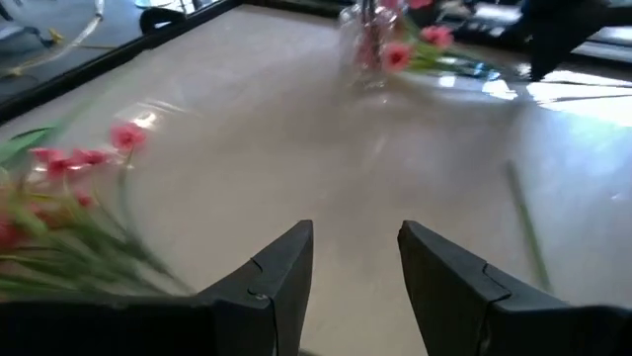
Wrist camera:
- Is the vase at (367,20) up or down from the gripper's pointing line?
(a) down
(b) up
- b
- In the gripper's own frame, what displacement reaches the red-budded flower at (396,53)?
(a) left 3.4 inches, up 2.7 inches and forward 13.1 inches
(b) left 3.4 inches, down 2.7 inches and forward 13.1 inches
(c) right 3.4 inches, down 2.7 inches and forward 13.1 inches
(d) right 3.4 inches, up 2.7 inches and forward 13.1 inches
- d
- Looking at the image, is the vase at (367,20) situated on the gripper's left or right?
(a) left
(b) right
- b
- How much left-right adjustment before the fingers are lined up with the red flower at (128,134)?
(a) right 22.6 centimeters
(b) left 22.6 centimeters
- b
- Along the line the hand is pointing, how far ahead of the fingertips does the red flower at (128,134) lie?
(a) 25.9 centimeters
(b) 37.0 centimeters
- a
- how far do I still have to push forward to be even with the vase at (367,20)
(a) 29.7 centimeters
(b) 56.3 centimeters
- a
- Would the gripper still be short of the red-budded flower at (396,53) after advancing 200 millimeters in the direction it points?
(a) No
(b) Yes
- b
